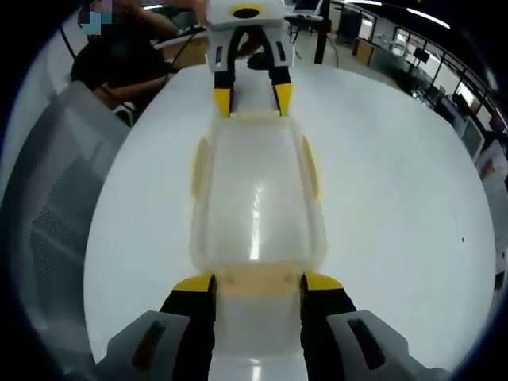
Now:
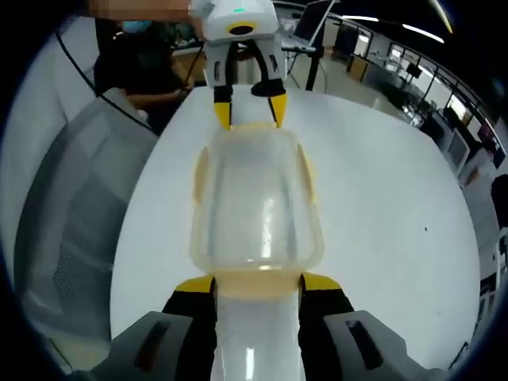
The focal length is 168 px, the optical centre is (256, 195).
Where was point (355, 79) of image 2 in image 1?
[361, 63]
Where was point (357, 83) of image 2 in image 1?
[364, 67]
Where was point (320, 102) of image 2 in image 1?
[334, 76]
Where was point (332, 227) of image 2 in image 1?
[367, 257]
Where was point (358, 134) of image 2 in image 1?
[385, 115]
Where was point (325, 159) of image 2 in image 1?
[352, 147]
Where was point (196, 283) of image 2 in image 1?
on the gripper
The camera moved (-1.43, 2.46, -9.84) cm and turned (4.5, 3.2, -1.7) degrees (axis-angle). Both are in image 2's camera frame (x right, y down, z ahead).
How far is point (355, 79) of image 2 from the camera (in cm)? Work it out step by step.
Same point in image 1: (361, 63)
Lens distortion: too large to triangulate
Estimated depth ≈ 301.8 cm
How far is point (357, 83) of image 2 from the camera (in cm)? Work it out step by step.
Same point in image 1: (364, 67)
Lens distortion: too large to triangulate
Estimated depth ≈ 285.8 cm
